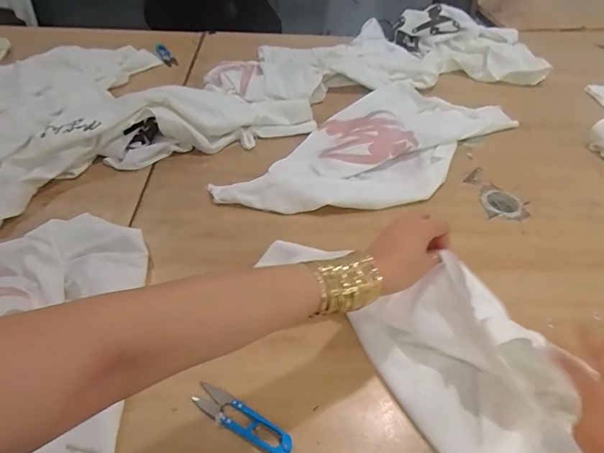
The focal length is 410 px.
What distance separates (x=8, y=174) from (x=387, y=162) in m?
0.63

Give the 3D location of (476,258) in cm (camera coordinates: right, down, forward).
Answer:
(25.4, 4.7, 59.8)

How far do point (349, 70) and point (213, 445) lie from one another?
2.660ft

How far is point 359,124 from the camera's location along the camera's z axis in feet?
2.65

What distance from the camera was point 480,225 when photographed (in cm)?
65.3

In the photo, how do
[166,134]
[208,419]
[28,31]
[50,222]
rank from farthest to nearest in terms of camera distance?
[28,31], [166,134], [50,222], [208,419]

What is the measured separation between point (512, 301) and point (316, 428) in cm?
31.5

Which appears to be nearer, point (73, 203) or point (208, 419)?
point (208, 419)

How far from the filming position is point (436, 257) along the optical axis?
45.1 cm

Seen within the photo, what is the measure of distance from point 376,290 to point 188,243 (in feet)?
1.10

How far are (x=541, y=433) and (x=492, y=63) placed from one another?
2.761 ft

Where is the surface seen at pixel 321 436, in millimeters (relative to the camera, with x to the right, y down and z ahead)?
(20, 218, 425)

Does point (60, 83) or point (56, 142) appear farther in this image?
point (60, 83)

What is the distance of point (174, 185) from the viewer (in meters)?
0.71

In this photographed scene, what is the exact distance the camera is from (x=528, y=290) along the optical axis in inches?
22.22

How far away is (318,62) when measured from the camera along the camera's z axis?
954 mm

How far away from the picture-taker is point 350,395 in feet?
1.50

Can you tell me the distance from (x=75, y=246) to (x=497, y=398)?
1.839 feet

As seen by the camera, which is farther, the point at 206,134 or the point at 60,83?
the point at 60,83

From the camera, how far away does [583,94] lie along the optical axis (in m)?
0.95

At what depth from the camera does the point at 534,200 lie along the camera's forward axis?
0.70 metres

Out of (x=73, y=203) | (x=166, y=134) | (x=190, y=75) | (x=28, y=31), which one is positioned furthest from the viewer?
(x=28, y=31)

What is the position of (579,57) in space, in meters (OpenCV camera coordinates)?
(0.751, -0.459, 1.112)
